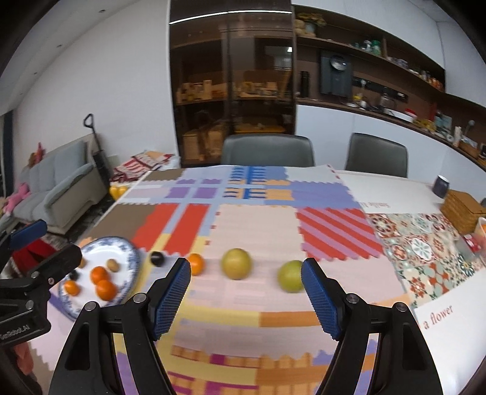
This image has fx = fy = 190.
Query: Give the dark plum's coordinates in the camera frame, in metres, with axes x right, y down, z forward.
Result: -0.158, 0.087, 0.301
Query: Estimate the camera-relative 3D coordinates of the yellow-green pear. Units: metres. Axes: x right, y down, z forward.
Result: -0.014, 0.080, 0.273
